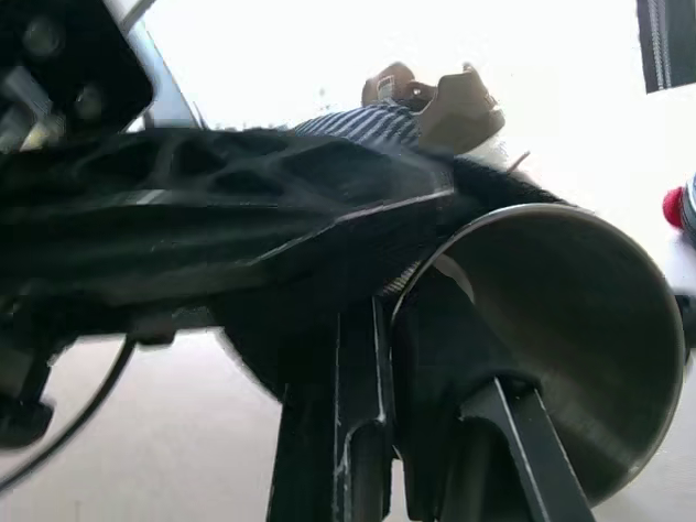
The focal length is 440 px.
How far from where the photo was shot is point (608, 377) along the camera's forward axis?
0.304 feet

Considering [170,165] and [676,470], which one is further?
[676,470]

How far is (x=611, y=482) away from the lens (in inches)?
3.33

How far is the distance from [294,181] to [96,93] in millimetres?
62

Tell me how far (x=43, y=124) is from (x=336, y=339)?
7.1cm

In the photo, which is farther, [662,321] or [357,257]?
[662,321]

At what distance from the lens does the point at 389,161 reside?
0.07m

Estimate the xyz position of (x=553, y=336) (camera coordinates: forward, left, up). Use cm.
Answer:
(10.8, -5.1, -1.9)

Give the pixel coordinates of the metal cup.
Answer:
[567,327]

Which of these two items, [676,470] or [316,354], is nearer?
[316,354]

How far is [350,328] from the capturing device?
0.211 ft

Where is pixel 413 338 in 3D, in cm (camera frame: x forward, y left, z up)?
(6.2, -0.9, -1.1)

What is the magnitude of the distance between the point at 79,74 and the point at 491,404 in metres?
0.10

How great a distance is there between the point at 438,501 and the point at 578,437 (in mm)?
50

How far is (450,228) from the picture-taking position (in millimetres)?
72

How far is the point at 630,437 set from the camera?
0.284 feet

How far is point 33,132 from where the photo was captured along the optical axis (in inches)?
3.13

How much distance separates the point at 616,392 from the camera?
0.298ft
